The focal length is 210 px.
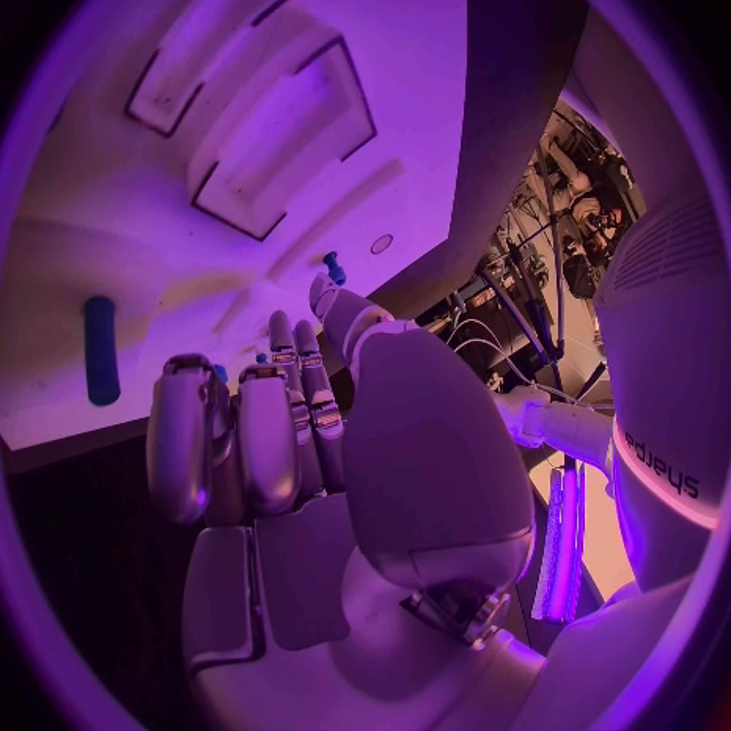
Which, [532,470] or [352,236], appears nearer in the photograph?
[352,236]

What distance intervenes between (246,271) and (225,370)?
0.139m

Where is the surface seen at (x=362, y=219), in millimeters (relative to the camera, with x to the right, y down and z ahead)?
(-2, -83, 136)

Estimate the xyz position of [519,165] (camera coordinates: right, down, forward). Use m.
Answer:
(0.174, -0.180, 0.160)

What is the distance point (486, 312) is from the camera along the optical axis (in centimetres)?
127.5

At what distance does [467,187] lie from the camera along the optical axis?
16.9cm

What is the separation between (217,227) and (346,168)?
7.2 centimetres

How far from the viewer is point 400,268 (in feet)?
0.834

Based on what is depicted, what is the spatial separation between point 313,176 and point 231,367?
216 millimetres

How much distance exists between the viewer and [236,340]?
178mm

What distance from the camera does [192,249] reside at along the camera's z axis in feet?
0.266

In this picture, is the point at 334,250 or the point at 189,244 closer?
the point at 189,244

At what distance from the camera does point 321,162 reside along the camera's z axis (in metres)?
0.072

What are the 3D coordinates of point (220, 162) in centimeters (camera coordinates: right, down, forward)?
(-5.0, -5.7, 5.0)

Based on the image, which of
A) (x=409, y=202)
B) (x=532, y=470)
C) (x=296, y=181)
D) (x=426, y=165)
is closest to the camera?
(x=296, y=181)

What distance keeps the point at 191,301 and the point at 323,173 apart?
0.105 m

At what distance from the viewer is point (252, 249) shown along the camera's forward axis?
4.30 inches

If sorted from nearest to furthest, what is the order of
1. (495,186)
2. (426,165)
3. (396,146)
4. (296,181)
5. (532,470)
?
(296,181) < (396,146) < (426,165) < (495,186) < (532,470)

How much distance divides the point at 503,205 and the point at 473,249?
11.6 cm

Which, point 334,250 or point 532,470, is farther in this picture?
point 532,470

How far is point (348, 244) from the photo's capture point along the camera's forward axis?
15.3cm

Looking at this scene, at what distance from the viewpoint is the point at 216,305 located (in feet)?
0.421

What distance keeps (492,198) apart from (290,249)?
25.1cm
